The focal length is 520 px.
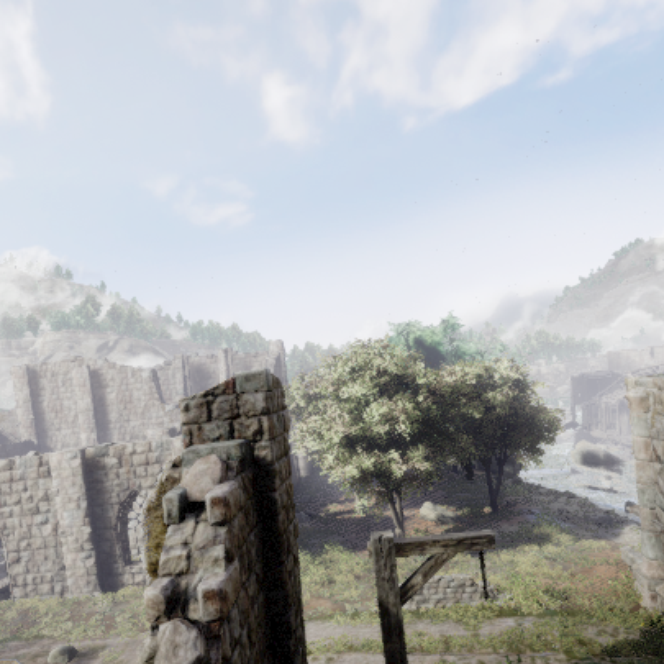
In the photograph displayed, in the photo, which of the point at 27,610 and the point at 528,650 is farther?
the point at 27,610

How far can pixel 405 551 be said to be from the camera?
6.28 metres

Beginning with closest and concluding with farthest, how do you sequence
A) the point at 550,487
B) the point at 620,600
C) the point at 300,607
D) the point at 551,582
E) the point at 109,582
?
the point at 300,607
the point at 620,600
the point at 551,582
the point at 109,582
the point at 550,487

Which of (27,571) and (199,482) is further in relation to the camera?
(27,571)

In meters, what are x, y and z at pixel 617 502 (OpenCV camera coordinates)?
(18.34, 11.28, 33.37)

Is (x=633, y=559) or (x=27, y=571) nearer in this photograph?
(x=633, y=559)

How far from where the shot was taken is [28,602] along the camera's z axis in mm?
18979

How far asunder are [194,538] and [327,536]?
20.4 m

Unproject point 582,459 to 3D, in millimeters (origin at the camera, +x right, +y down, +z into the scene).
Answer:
(23867, 12666, 49885)

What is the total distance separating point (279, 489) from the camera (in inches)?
293

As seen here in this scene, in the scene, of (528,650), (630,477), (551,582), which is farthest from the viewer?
(630,477)

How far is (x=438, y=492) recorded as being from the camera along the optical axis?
3569 centimetres

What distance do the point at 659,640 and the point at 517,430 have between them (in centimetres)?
1557

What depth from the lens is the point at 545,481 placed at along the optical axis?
147ft

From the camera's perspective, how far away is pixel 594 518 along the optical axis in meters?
25.5

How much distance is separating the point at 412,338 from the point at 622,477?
71.3 ft

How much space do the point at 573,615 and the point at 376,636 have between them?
5.28m

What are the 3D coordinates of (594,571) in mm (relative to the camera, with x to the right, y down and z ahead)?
(8650, 8027, 16723)

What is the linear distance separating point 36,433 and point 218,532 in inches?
1634

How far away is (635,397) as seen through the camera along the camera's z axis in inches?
552

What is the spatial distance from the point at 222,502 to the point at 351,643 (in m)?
9.77

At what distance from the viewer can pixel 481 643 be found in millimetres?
12149

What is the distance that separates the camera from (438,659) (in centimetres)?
1157
